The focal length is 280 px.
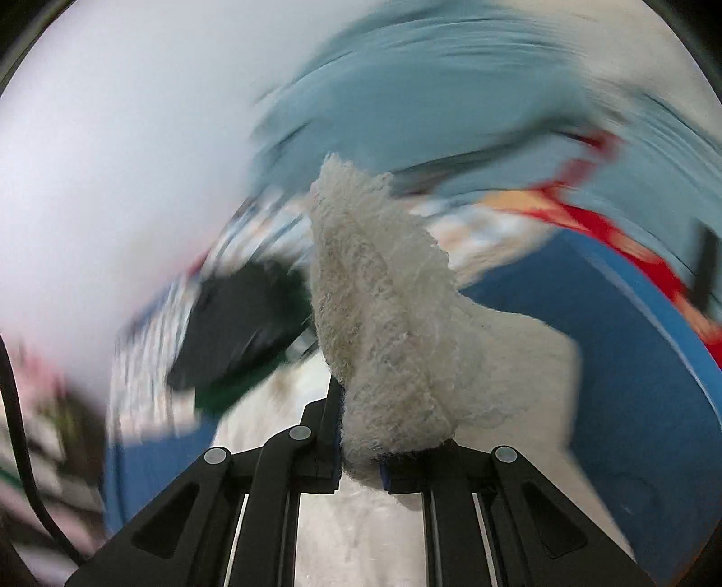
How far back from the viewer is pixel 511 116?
0.431 m

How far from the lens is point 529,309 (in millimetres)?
359

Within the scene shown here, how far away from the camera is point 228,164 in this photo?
2.716 ft

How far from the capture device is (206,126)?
698 mm

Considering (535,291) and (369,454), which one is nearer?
(369,454)

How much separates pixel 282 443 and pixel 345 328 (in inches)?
1.58

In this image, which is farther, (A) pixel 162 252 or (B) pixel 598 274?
(A) pixel 162 252

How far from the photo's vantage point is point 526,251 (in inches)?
16.44

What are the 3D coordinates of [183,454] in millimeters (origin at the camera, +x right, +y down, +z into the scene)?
(-391, 308, 470)

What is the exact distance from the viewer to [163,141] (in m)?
0.647

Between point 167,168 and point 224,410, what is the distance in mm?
872

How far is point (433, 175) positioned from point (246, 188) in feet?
2.338

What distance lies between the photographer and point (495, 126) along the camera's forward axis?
452 mm

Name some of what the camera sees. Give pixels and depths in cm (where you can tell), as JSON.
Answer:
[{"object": "dark garment", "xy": [243, 325], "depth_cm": 45.9}, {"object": "red cloth", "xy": [632, 244]}]

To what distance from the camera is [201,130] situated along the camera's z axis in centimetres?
69.8

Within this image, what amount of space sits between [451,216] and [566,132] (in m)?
0.439

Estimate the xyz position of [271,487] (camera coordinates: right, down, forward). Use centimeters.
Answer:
(-2.1, 4.1, 5.5)
